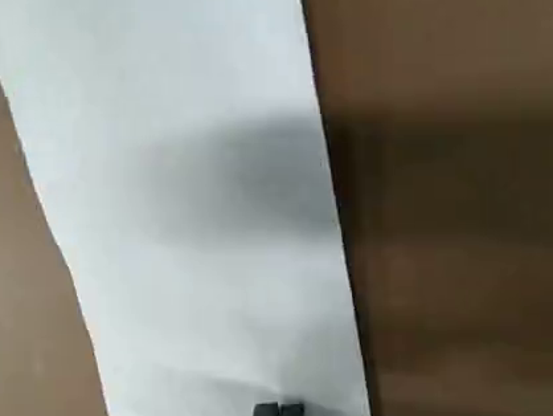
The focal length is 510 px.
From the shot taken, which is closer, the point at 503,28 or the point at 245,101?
the point at 503,28

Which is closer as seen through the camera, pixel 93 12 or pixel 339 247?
pixel 339 247

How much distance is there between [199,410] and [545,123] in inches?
5.76

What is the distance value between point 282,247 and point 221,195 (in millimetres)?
25

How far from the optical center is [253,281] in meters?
0.151

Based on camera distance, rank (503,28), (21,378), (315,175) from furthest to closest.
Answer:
(21,378)
(315,175)
(503,28)

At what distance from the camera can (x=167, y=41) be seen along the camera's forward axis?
0.151 meters

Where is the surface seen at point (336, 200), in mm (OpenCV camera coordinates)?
(15, -2, 130)

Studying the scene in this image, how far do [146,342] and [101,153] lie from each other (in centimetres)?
7.1

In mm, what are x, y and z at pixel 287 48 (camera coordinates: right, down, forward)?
(3, -38, 128)

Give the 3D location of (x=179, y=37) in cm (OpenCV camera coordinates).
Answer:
(-2.7, -4.7, 14.8)

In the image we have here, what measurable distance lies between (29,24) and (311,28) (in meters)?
0.117

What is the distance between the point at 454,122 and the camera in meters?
0.111

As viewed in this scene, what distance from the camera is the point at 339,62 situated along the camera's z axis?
0.409ft

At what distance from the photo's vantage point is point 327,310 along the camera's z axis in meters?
0.137

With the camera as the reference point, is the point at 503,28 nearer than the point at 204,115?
Yes

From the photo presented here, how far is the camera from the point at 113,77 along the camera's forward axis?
0.169 meters

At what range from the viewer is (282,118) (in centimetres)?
13.3

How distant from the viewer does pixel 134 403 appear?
0.208m

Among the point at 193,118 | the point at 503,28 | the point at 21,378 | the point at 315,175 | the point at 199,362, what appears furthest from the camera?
the point at 21,378

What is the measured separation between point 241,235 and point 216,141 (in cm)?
2.8

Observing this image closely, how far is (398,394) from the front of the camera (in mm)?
132

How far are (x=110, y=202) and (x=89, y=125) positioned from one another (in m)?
0.027
